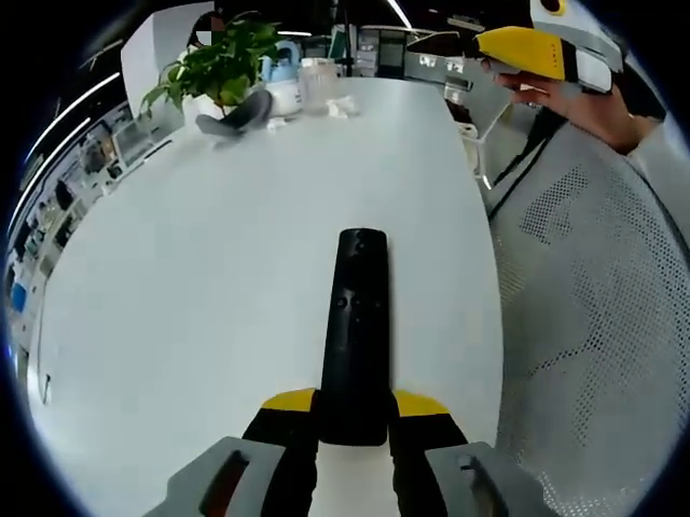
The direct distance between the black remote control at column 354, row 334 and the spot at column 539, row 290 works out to 16 cm.
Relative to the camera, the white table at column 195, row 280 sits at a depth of 17 cm.
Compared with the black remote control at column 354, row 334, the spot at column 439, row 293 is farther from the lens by 5 cm.
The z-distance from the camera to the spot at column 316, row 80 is 33 cm.
